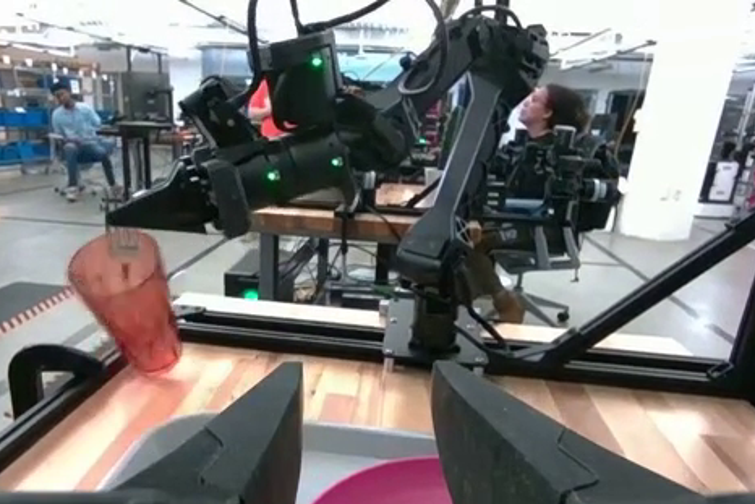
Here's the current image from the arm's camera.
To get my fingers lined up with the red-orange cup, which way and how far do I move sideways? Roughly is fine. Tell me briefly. Close to 0.20 metres left.
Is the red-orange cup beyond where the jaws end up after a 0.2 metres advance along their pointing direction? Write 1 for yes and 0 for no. 1
